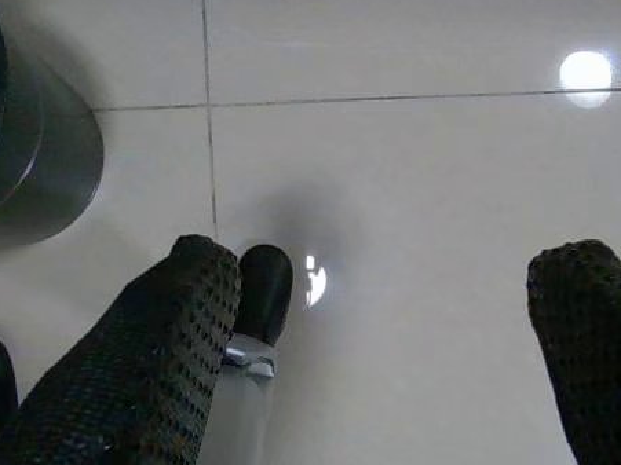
depth from camera for the point at column 606, row 70
Answer in millimeters. A rough figure will do. -> It's about 634 mm away.
How far away does the point at column 333, row 191 sit from the point where this was shot? Answer in millimeters. A rough figure will do. -> The depth is 637 mm.
Camera distance of the point at column 269, row 285? Answer in millimeters. A rough figure will do. -> Around 567 mm.
From the camera, how far is the point at column 37, row 271? Answer in millimeters. A rough figure will do. -> The point at column 37, row 271 sits about 637 mm away.
Estimate the distance between the camera and the point at column 225, row 124. Answer in millimeters. A rough figure will do. -> Looks like 638 mm.
Say how far the point at column 225, row 124 is from the point at column 523, row 138. Answer in millimeters. A rough figure will do. -> Just about 346 mm.
